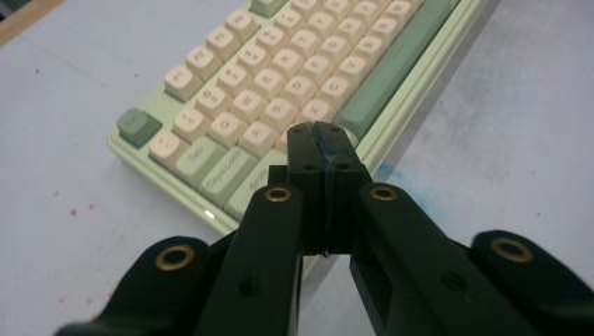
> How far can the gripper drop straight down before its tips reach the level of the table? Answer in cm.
The tips are 6.8 centimetres up.
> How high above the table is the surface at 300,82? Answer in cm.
It's 3.0 centimetres up.
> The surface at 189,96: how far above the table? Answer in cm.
Its height is 3.0 centimetres.
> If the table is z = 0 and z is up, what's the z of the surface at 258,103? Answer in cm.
Its height is 3.0 centimetres.
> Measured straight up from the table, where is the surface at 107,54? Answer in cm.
Its height is 0.0 centimetres.
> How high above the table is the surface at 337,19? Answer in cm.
Its height is 2.8 centimetres.
